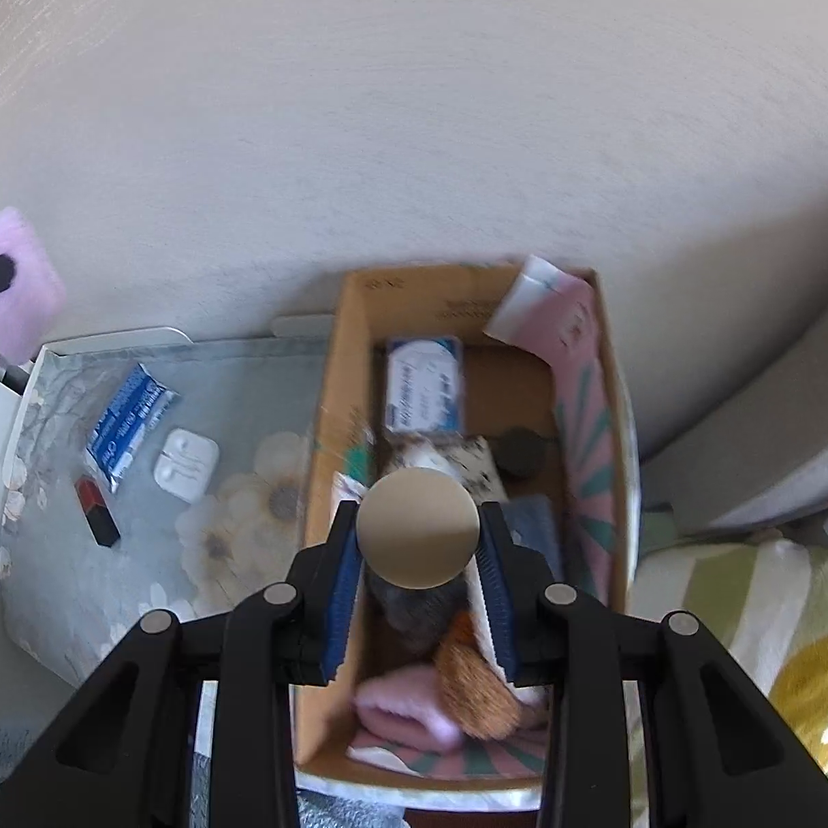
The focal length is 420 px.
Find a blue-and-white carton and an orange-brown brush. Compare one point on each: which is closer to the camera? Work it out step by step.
Blue-and-white carton: pixel (424, 386), depth ~ 29.5 cm
Orange-brown brush: pixel (477, 692), depth ~ 17.8 cm
Comparison: 17.8 < 29.5
Closer to the camera: orange-brown brush
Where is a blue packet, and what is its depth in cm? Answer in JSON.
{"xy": [130, 420], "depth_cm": 33.9}
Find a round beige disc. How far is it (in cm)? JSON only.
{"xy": [417, 529], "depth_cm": 11.3}
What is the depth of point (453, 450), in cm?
28.3
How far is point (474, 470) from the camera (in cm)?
27.7
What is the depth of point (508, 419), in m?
0.306
